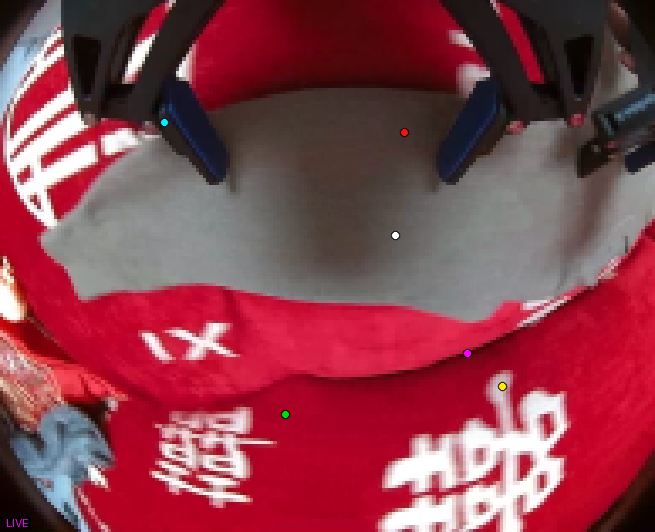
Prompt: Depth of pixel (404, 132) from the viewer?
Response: 10.8 cm

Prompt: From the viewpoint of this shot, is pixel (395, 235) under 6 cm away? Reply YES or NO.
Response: NO

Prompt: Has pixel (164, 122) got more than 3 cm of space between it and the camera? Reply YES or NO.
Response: YES

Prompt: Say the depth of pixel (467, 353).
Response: 24.6 cm

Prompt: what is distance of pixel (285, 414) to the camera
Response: 24.4 cm

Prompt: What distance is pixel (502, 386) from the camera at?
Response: 18.2 cm

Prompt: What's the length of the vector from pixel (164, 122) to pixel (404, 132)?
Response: 10.2 cm

